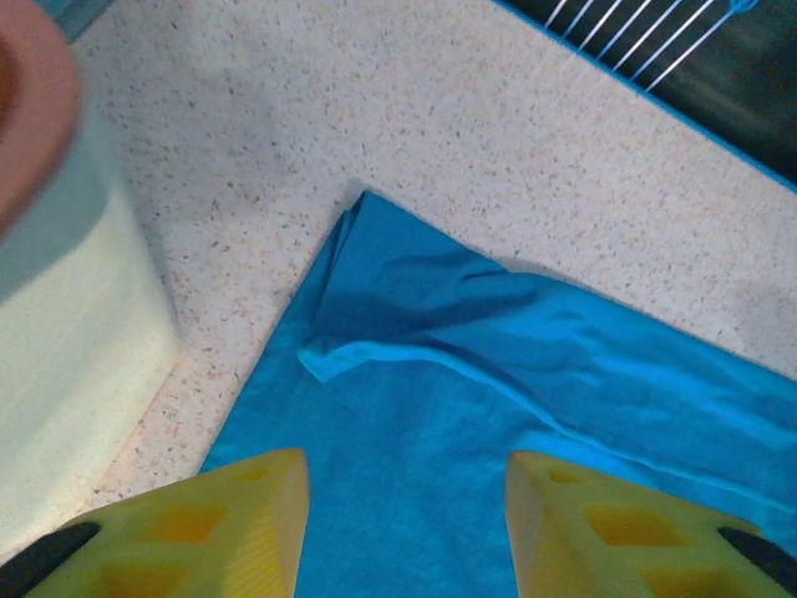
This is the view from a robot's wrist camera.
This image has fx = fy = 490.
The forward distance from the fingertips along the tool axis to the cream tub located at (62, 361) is 1 inch.
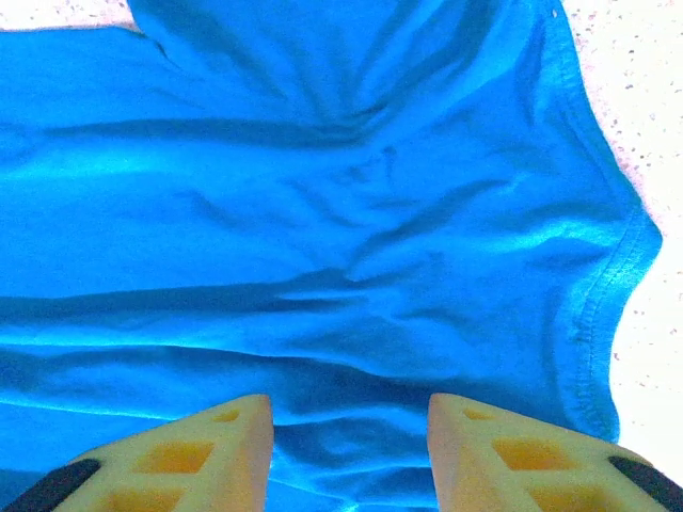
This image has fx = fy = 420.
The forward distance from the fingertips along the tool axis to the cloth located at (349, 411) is 3 inches.
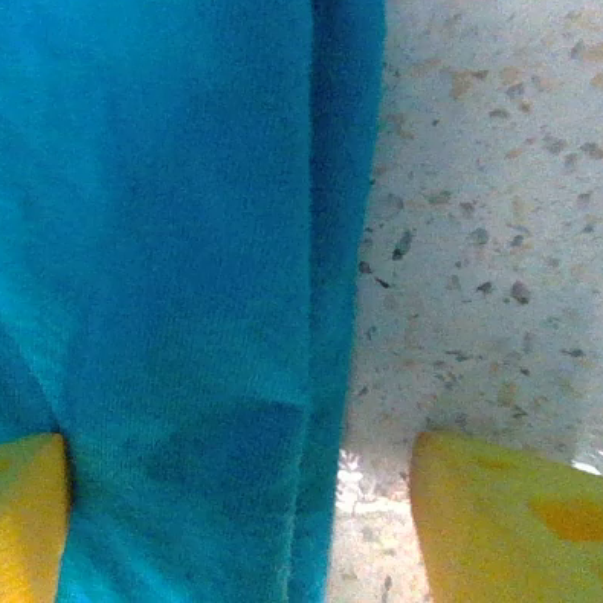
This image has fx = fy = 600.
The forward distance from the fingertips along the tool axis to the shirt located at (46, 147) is 1 inch.
